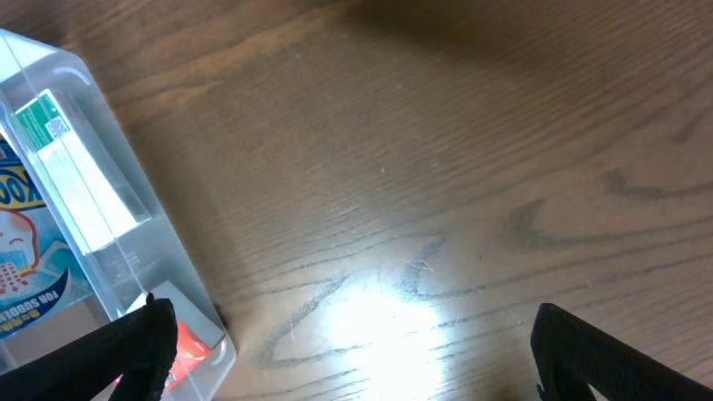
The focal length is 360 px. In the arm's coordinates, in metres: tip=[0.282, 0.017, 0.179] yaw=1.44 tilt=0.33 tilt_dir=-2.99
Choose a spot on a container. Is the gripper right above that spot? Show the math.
Container: at (58, 121)
Where the gripper would land: (378, 217)
Gap right in the image ~ -0.238 m
Gap up in the image ~ 0.073 m
Image right, in the arm's axes = (cos(yaw), sin(yaw)) = (cos(1.44), sin(1.44)) = (0.130, 0.991)
Image up, in the arm's axes = (-sin(yaw), cos(yaw)) = (-0.991, 0.130)
Move = gap right * image right + gap up * image up = -0.238 * (0.130, 0.991) + 0.073 * (-0.991, 0.130) = (-0.103, -0.226) m
New position = tip + move = (0.282, 0.017) + (-0.103, -0.226) = (0.179, -0.209) m
Length of the move = sqrt((-0.103)**2 + (-0.226)**2) = 0.248 m
Lined up (within 0.02 m)? 0.248 >= 0.02, so no
